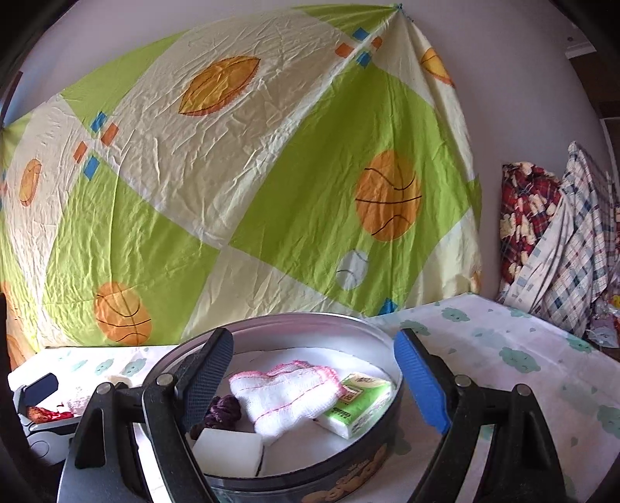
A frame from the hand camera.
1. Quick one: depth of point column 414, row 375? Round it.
9 centimetres
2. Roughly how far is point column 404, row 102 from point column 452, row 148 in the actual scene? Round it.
13 centimetres
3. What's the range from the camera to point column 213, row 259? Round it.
37 centimetres
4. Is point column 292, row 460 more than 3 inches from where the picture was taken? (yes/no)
yes
